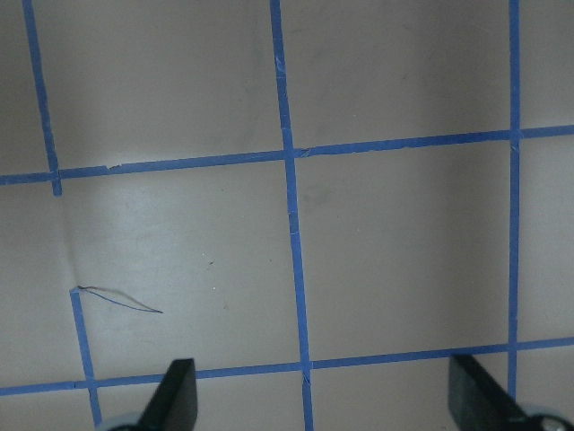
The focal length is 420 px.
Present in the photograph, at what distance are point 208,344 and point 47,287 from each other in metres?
0.186

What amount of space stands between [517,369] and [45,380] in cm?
54.3

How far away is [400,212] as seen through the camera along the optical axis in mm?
448

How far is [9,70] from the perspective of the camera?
0.414 m

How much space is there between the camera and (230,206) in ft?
1.453

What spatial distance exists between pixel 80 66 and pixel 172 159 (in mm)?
127

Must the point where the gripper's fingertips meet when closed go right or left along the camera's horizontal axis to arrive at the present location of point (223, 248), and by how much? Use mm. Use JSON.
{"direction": "left", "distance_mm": 82}

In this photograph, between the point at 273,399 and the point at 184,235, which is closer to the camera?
the point at 184,235

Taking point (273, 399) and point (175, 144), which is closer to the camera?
point (175, 144)

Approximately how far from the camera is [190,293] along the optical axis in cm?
45.8

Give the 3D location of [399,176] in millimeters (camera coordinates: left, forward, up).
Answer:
(-117, 441, 41)

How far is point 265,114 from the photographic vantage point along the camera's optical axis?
427 millimetres

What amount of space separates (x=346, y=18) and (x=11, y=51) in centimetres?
33.5

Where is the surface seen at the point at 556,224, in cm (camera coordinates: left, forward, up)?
(-29.2, 45.4, -1.0)

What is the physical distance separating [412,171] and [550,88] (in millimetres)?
164

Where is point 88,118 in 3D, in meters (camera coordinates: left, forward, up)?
(0.204, 0.424, 0.099)

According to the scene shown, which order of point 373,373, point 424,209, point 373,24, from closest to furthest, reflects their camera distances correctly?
point 373,24, point 424,209, point 373,373

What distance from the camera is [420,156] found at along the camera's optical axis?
0.438 meters

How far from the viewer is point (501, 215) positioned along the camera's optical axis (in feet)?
1.479

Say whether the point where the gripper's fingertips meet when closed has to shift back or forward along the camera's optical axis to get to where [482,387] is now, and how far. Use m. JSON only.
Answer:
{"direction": "back", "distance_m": 0.040}

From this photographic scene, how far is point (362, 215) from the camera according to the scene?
448 millimetres

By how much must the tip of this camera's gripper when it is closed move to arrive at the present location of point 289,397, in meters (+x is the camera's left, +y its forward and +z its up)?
(0.011, 0.323, -0.153)

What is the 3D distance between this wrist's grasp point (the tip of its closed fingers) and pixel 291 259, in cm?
29.5

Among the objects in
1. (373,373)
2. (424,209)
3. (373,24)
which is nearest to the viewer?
(373,24)

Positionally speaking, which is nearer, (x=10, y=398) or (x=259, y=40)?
(x=259, y=40)

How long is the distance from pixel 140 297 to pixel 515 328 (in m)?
0.422

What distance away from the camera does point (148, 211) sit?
0.442 meters
